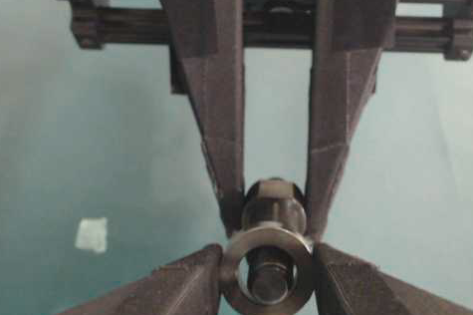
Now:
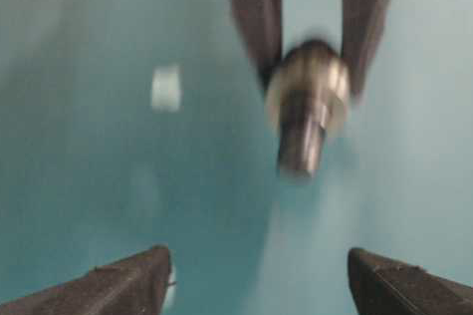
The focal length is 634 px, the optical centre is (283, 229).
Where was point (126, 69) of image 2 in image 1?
[53, 194]
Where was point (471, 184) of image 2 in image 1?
out of view
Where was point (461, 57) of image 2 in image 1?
[394, 224]
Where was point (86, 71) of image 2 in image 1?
[7, 191]
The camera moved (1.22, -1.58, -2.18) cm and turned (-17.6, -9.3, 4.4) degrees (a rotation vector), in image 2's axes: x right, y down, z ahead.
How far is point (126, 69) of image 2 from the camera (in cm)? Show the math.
Match in image 1: (53, 194)
Lens distortion: small
Corrected for the turn = (53, 194) rotated by (17.6, 9.3, -4.4) degrees = (145, 10)
Shift in y = 10 − 69 = -59 px
Pixels from centre = 10 − 229 = -219 px
Depth = (focal length × move down − pixels from centre × move ahead) ÷ shift = (634 × (-1.58) − (-219) × (-2.18)) ÷ (-59) = (-1001.72 − 477.42) ÷ (-59) = -1479.14 ÷ (-59) = 25.1 cm
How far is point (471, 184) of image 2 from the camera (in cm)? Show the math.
Match in image 1: out of view, so can't triangulate
Depth by eye ≈ 25.8 cm
